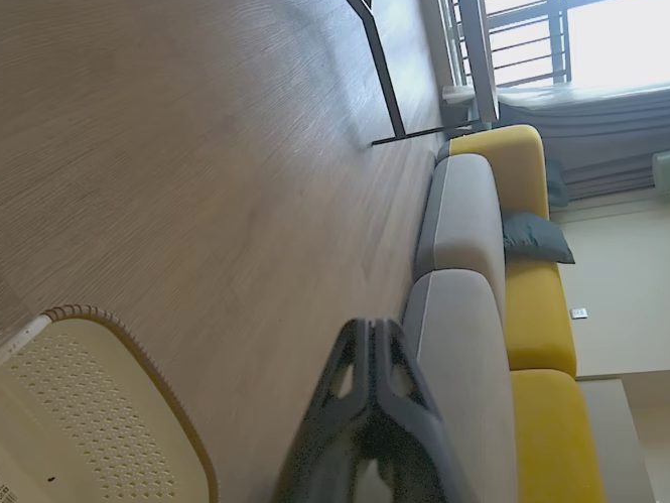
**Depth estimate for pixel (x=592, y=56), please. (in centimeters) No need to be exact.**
The camera is 320 centimeters from pixel (x=592, y=56).

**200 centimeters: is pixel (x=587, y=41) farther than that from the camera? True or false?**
true

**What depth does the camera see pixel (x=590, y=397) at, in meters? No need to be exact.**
Estimated at 2.11 meters.

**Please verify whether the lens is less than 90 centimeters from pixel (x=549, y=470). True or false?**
false

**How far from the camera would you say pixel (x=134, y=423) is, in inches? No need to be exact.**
Roughly 20 inches from the viewpoint.

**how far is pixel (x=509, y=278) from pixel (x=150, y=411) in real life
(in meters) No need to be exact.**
Roughly 2.36 meters.

